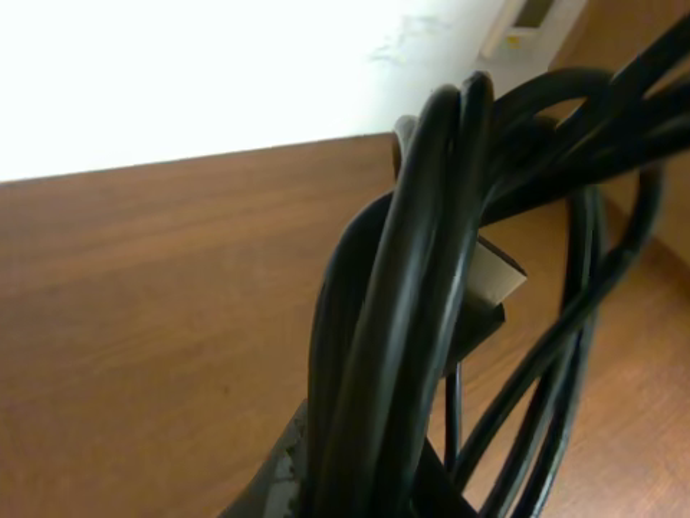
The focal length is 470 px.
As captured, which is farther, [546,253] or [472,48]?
[472,48]

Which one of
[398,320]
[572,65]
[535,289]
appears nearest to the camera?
[398,320]

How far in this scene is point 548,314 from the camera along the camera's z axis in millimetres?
599

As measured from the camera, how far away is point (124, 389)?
0.39 metres

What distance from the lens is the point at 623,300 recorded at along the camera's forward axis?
0.66 m

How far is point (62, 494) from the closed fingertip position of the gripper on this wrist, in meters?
0.34

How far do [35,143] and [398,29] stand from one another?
18.22 inches

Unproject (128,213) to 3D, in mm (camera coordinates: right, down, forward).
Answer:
(-236, -49, 518)

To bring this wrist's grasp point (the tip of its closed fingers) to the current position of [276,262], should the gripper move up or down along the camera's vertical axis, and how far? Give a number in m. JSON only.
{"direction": "up", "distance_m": 0.030}

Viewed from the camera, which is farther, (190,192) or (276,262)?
(190,192)

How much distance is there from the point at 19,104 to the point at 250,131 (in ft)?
0.84

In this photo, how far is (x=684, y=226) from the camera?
0.78 metres

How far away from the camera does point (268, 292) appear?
0.50m

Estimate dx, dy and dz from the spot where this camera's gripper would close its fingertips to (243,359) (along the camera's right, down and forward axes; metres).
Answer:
(-0.097, 0.059, 0.345)

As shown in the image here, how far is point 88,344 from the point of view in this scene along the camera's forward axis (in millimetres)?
409

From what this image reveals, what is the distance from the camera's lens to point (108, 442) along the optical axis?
36.3 cm

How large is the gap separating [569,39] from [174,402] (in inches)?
35.76

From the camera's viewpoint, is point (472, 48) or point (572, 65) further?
point (572, 65)

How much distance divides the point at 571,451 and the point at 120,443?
42.4 centimetres

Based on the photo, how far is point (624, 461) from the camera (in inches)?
18.79

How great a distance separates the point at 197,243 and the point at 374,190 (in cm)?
26.7

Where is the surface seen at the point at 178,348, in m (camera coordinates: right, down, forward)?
(-0.150, 0.082, 0.430)

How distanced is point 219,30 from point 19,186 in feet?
0.88

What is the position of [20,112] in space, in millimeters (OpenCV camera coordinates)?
(-313, -141, 460)

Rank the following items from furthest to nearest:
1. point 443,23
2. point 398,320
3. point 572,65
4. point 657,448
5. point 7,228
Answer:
point 572,65 → point 443,23 → point 657,448 → point 7,228 → point 398,320

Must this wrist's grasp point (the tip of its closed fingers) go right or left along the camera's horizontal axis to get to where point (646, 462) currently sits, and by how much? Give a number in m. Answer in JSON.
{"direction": "right", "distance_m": 0.322}

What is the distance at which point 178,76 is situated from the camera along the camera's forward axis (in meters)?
0.52
